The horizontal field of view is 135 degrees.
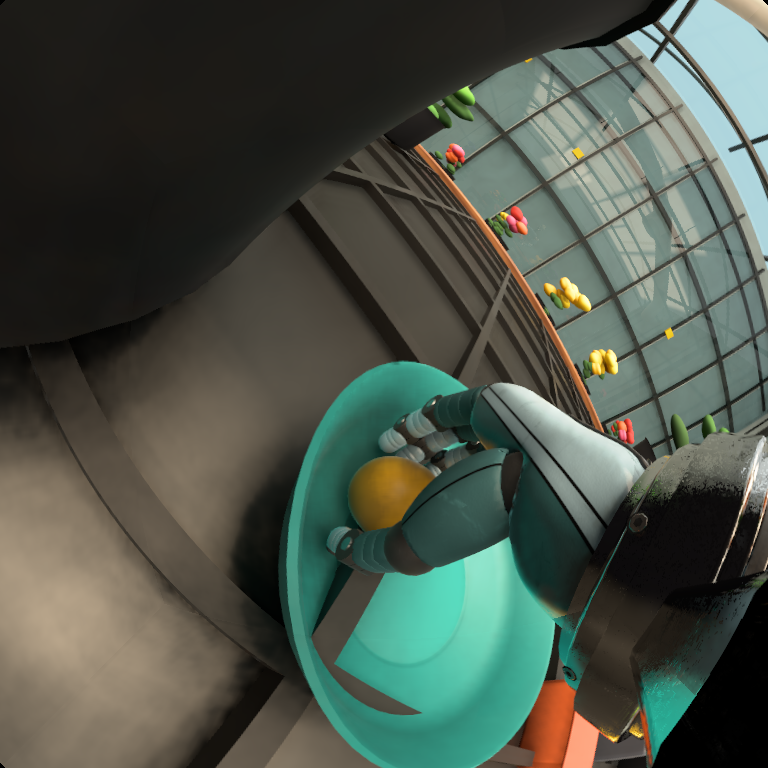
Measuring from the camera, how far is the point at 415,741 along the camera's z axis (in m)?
0.08

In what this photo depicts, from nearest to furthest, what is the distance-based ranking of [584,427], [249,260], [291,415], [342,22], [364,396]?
1. [342,22]
2. [584,427]
3. [364,396]
4. [291,415]
5. [249,260]

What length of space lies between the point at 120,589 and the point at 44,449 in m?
0.06

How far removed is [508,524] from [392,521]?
72 mm

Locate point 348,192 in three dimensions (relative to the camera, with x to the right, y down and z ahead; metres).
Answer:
(-0.047, -0.255, 0.379)

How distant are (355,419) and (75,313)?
0.12 m

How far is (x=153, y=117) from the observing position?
0.03 meters

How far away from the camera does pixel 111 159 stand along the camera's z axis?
29mm

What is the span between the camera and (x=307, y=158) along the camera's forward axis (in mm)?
66

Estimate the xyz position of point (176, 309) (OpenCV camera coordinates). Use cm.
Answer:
(-10.4, -3.7, 13.7)

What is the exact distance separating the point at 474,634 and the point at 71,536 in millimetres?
225

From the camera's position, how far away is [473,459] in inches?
3.20

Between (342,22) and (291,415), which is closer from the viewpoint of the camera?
(342,22)

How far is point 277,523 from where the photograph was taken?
13.1 centimetres

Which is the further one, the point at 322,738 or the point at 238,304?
the point at 238,304

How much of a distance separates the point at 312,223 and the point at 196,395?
17.8cm

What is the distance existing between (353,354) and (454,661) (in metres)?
0.22

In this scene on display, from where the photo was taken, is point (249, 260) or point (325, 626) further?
point (249, 260)

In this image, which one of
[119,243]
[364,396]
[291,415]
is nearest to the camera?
[119,243]

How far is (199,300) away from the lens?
0.15 meters

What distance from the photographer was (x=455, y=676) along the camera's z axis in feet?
0.44

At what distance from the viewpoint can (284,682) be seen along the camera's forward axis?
77 mm

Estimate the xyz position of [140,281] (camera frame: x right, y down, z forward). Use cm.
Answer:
(-6.6, -2.8, 6.8)
